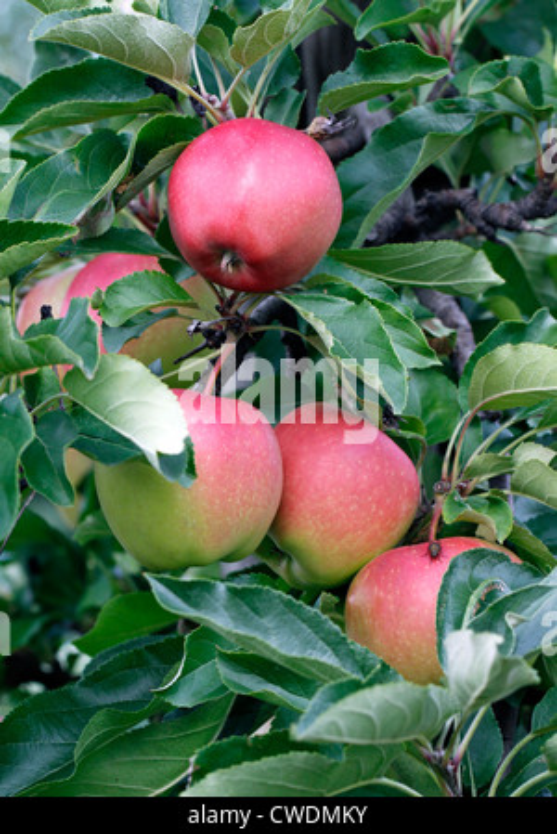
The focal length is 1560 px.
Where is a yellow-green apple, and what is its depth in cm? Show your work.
Position in the image: (208, 498)
Endpoints: (123, 547), (273, 433)
Size in the image = sqrt((273 - 123)^2 + (547 - 433)^2) = 188 px
Physical size ≈ 7.7 cm
Distance from the camera = focal length * physical size / size in the image = 1560 * 7.7 / 188 = 63.9 cm
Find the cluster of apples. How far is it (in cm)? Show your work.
Position in the image: (236, 448)
Endpoints: (186, 153), (409, 677)
Size in the image = sqrt((409 - 186)^2 + (677 - 153)^2) = 569 px
Physical size ≈ 23.7 cm
Distance from the camera = focal length * physical size / size in the image = 1560 * 23.7 / 569 = 65.0 cm
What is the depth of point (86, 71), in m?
0.68
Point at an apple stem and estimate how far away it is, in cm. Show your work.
Position in the image: (435, 528)
Endpoints: (431, 558), (439, 496)
Size in the image = sqrt((439 - 431)^2 + (558 - 496)^2) = 63 px
Physical size ≈ 2.6 cm
Distance from the camera = focal length * physical size / size in the image = 1560 * 2.6 / 63 = 64.4 cm
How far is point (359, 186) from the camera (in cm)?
77.1
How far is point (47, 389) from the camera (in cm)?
61.8
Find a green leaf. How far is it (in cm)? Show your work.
Position in the image: (266, 625)
Endpoints: (149, 578), (370, 665)
Size in the image = sqrt((370 - 149)^2 + (665 - 578)^2) = 238 px
Physical size ≈ 8.7 cm
Distance from the camera = focal length * physical size / size in the image = 1560 * 8.7 / 238 = 57.0 cm
